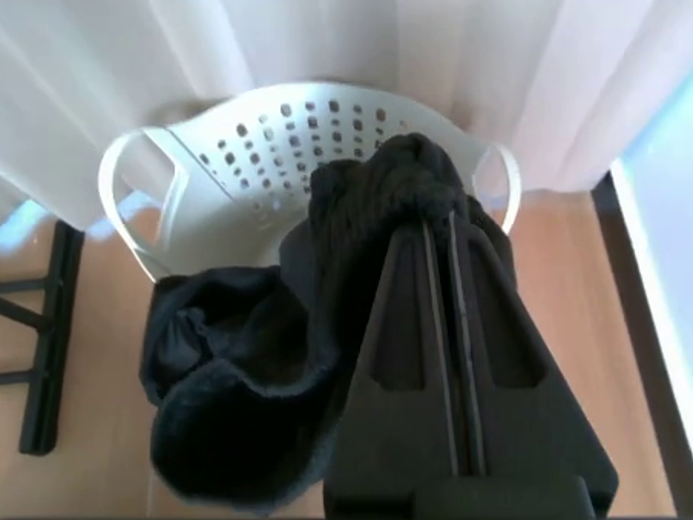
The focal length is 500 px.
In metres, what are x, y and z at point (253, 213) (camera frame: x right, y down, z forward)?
(-0.151, -0.078, 0.864)

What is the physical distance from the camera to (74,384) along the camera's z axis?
89.6cm

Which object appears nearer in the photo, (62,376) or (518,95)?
(518,95)

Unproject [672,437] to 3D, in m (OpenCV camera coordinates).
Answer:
(0.519, 0.284, 0.737)

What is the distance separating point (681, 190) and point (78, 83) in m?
0.82

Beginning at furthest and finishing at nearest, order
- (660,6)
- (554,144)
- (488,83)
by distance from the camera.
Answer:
(554,144), (488,83), (660,6)

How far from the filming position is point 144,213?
1018 mm

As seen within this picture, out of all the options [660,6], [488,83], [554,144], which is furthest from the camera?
[554,144]

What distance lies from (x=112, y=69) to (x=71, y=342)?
1.690 feet

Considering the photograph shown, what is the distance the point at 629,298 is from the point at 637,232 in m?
0.12

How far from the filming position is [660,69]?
2.020 ft

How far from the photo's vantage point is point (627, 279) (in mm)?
841

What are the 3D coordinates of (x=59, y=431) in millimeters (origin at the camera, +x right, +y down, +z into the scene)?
(-463, 280, 867)

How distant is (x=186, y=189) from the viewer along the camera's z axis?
693 millimetres

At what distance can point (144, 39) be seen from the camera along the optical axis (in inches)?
24.31

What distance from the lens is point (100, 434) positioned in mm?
859

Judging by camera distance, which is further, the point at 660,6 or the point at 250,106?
the point at 250,106

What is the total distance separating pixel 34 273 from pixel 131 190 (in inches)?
8.90

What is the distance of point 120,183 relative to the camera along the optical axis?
95.9 cm

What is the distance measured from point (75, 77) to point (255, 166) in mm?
258

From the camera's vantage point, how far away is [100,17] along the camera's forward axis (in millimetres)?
569

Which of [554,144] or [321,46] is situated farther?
[554,144]

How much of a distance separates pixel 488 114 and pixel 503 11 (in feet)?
0.59
